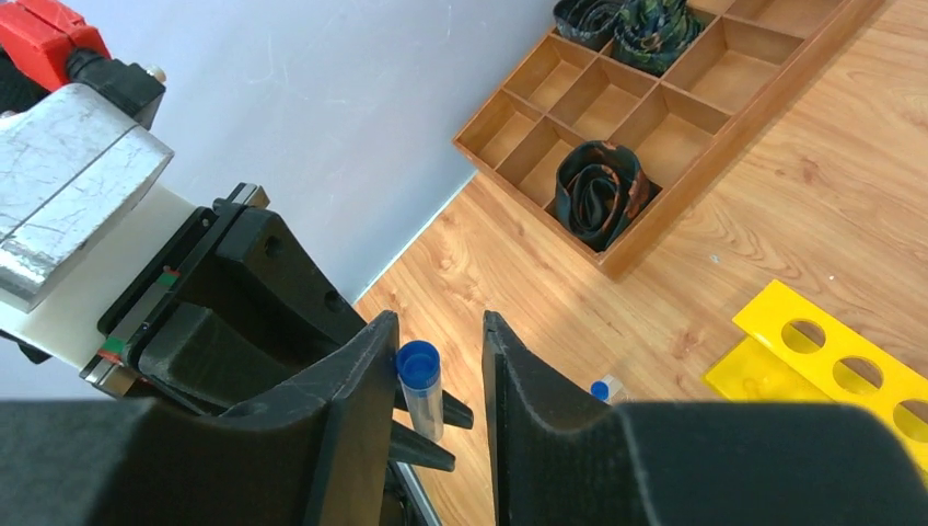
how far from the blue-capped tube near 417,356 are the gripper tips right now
0.6in.
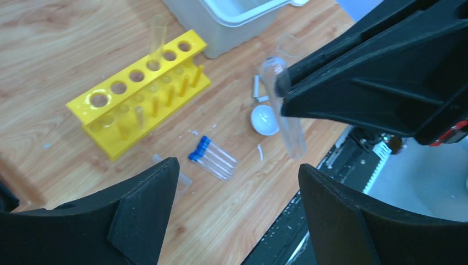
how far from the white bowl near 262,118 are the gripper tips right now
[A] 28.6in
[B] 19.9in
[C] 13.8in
C
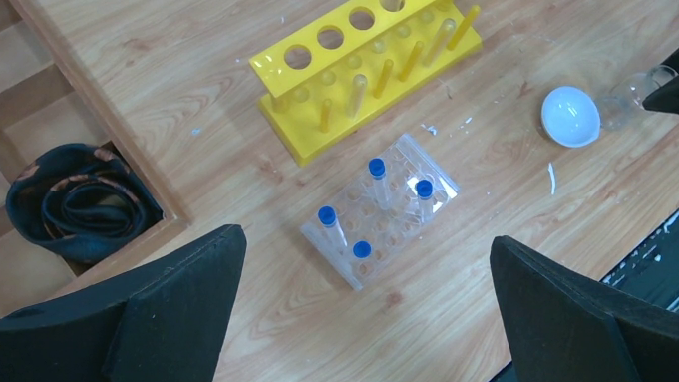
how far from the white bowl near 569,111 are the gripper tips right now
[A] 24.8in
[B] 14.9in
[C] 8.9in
B
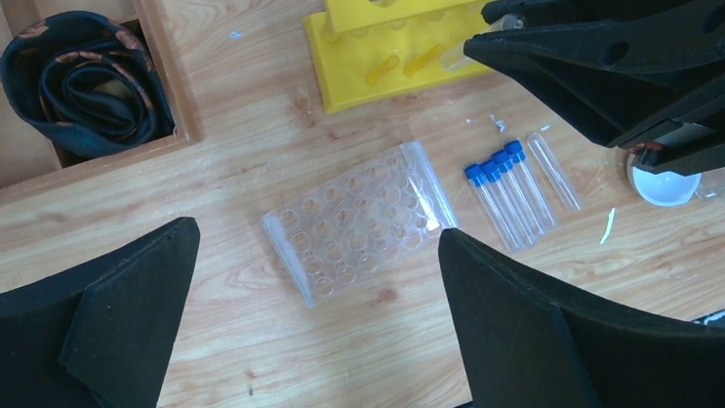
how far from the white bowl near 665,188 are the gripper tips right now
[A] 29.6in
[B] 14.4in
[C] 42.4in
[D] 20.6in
B
